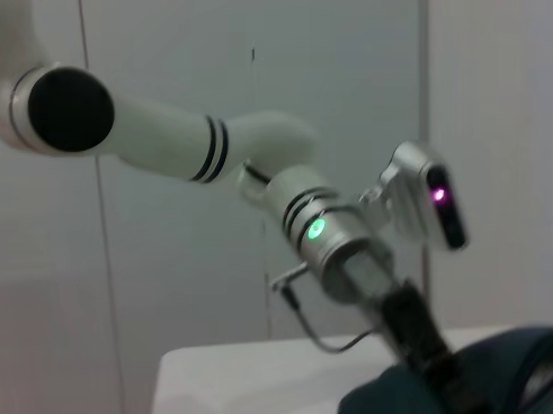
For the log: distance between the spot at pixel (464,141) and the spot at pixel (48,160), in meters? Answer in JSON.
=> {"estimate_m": 0.88}
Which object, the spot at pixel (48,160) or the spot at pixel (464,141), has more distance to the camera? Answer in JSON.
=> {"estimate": "spot at pixel (48,160)"}
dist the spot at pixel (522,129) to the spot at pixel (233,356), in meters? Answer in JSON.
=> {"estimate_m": 0.56}
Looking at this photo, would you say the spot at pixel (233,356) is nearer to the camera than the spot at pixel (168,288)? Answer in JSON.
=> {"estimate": true}
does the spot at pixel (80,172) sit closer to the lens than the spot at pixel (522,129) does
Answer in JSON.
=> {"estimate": false}
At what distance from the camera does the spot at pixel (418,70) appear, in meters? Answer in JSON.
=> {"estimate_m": 1.39}
